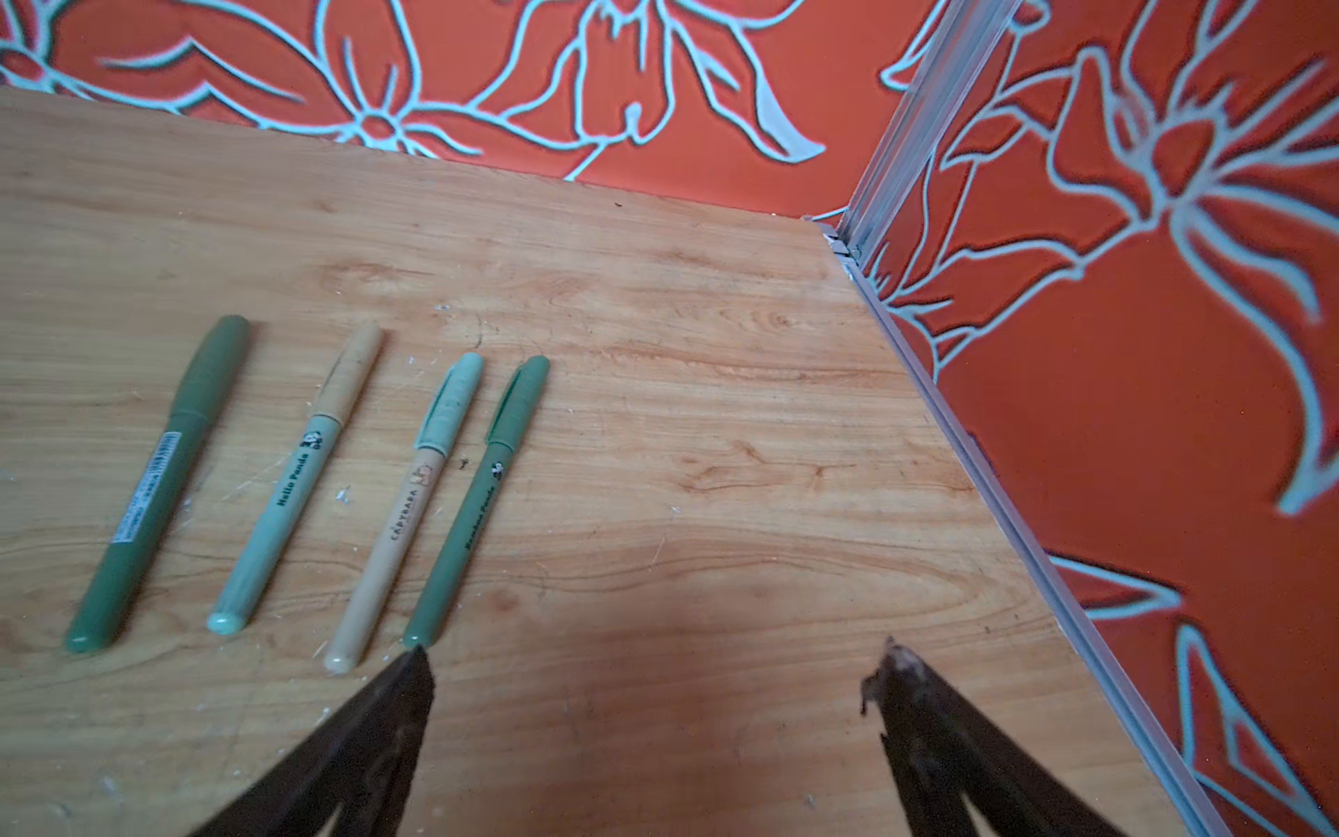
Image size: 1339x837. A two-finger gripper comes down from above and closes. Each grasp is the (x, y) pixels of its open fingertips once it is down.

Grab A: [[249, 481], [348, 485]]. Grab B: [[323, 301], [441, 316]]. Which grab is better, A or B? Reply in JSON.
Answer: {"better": "A", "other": "misses"}

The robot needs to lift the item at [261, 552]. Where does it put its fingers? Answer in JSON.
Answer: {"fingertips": [[271, 420], [384, 431]]}

